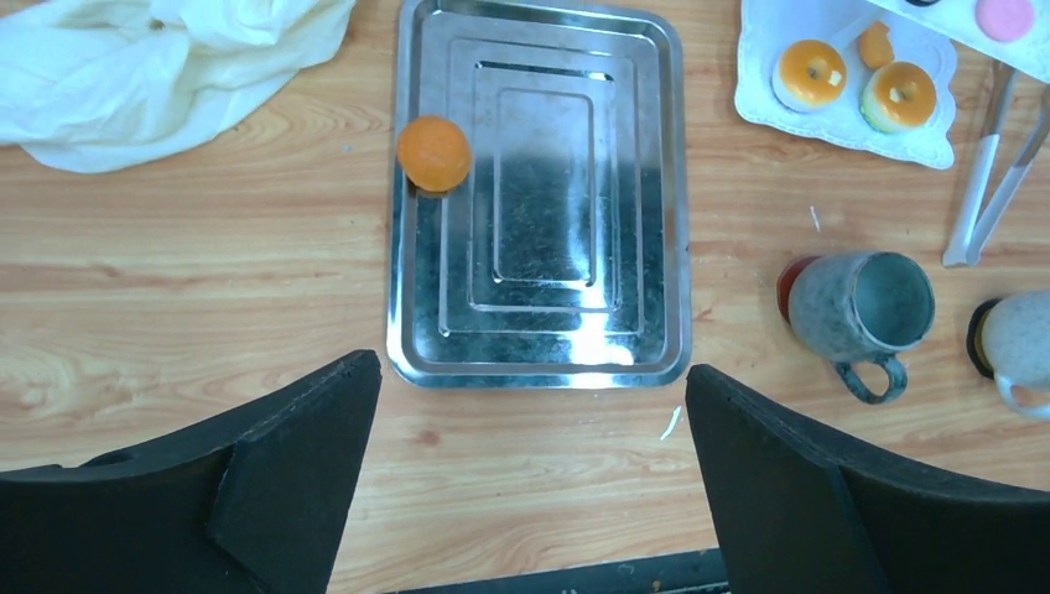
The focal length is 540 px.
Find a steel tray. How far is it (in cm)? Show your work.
Location: (541, 260)
Opposite edges: (393, 194), (686, 194)
Apparent span = 686 − 393 = 293 px
True span ≈ 25.9 cm
Depth = focal length × true span / apparent span = 540 × 25.9 / 293 = 47.7 cm
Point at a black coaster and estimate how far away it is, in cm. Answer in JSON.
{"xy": [986, 306], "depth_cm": 54.8}
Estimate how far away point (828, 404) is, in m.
0.50
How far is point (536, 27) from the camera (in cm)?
48.5
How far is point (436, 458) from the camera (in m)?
0.43
